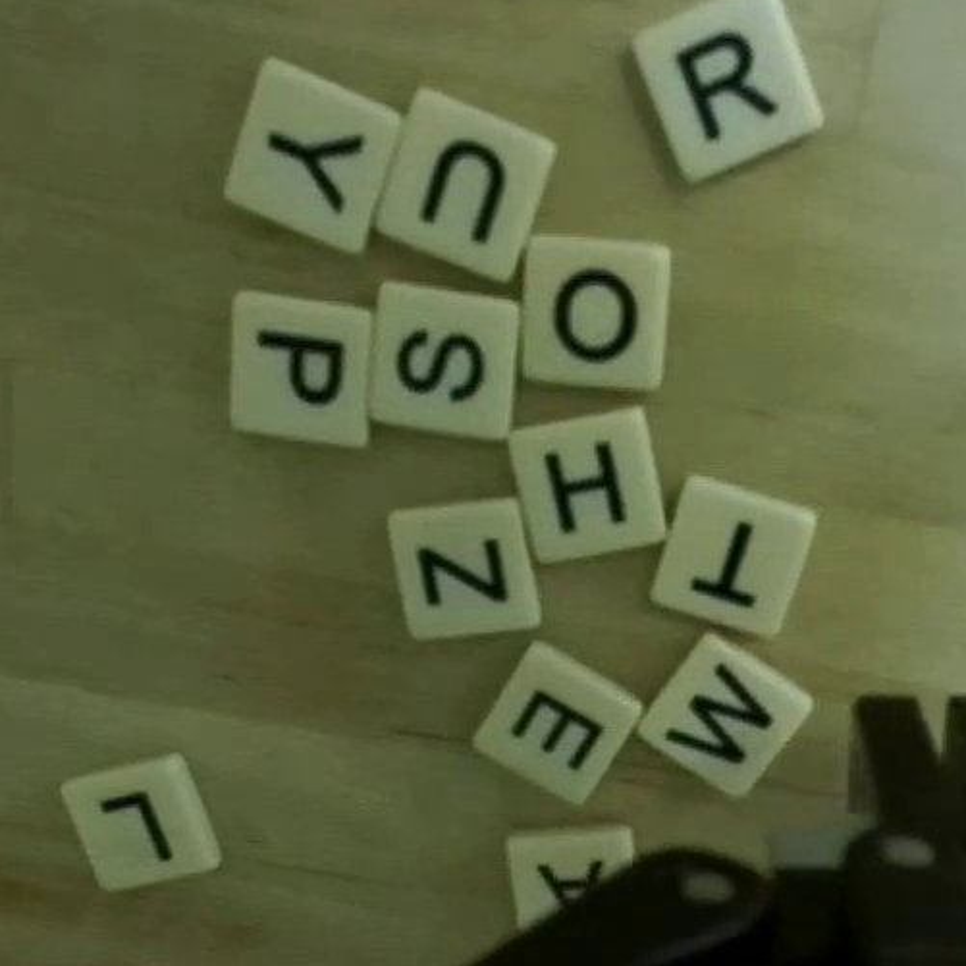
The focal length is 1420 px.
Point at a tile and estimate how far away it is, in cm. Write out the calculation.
Pixel: (317, 139)
Edges: (244, 127), (382, 186)
Size in pixels = √((382 - 244)² + (186 - 127)²) = 150 px
Physical size ≈ 1.9 cm
Depth = focal length × physical size / size in pixels = 1420 × 1.9 / 150 = 18.0 cm
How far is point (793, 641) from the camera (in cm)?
20.1
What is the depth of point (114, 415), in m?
0.20
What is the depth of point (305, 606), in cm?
20.3
